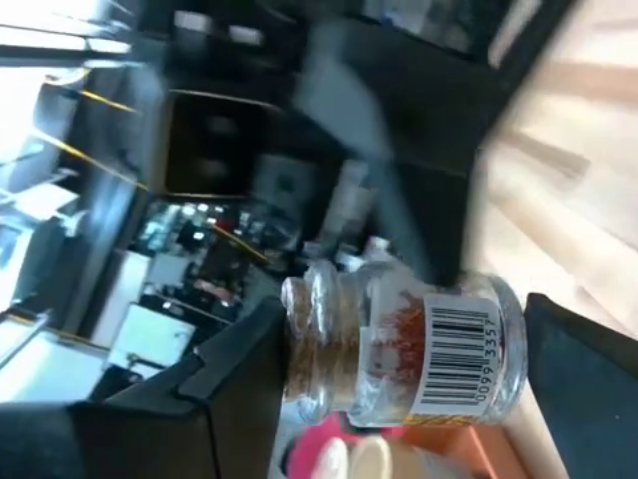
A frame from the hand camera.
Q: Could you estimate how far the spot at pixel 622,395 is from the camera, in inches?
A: 2.4 in
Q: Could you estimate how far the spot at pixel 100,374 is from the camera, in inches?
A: 164.9 in
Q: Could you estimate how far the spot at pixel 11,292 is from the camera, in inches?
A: 163.0 in
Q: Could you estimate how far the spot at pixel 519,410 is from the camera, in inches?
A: 12.7 in
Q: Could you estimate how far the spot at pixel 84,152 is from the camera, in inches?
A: 168.4 in
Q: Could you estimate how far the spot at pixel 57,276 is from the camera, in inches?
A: 172.0 in
